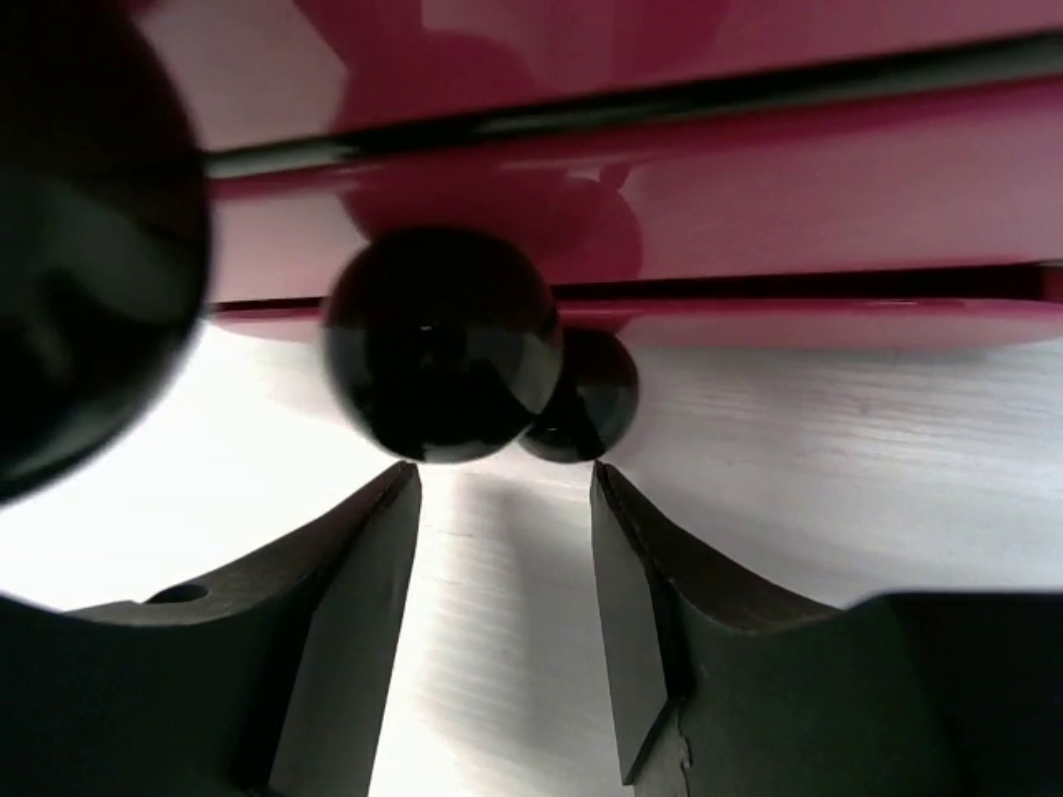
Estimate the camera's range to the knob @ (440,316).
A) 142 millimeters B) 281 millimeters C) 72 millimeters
C)
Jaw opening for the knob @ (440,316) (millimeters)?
29 millimeters
